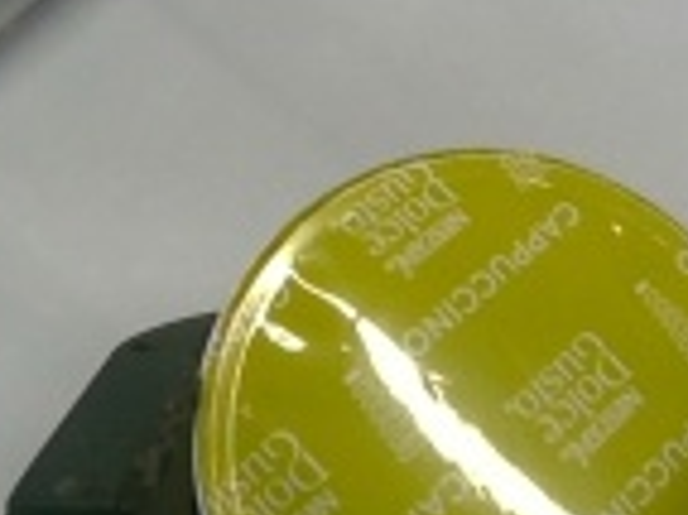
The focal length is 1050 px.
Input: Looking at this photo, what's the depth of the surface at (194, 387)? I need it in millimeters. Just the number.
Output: 83
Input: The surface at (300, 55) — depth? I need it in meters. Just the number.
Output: 0.165
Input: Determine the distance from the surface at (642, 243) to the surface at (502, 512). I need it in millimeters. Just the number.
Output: 25
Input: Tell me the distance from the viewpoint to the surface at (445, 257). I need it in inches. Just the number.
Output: 3.1
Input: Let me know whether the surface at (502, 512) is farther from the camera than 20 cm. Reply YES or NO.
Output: NO
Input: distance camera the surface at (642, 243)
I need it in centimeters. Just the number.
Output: 8.2
